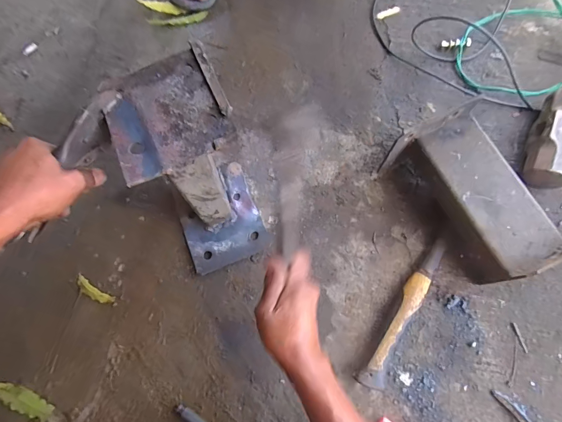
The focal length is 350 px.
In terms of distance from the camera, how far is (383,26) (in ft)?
2.212

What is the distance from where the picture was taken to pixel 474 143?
0.497 meters

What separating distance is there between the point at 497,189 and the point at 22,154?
0.570m

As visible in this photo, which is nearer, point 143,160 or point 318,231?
point 143,160

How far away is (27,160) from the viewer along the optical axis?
0.342 m

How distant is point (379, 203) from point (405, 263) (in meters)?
0.106

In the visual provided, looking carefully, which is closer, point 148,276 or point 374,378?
point 374,378

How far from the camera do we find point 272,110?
63.8 cm

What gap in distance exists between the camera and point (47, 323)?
547 mm

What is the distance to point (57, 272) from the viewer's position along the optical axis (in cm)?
56.3

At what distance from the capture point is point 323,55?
659 millimetres

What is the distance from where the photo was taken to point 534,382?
0.482 metres

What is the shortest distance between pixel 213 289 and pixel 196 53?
34.3cm

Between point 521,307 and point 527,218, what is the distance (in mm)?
143

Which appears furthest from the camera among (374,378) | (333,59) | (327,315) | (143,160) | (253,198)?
(333,59)

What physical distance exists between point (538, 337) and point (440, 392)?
0.537ft

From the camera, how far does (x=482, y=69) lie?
62.8 cm

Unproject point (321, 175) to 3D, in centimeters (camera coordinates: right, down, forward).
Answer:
(7.0, -6.1, 59.7)

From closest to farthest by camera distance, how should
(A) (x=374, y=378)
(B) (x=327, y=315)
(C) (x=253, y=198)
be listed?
(A) (x=374, y=378) → (B) (x=327, y=315) → (C) (x=253, y=198)

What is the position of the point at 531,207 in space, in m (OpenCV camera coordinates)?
(0.336, -0.005, 0.468)

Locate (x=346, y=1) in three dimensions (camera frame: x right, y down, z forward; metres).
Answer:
(0.130, -0.415, 0.688)

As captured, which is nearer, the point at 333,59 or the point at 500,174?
the point at 500,174

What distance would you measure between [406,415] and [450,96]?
522mm
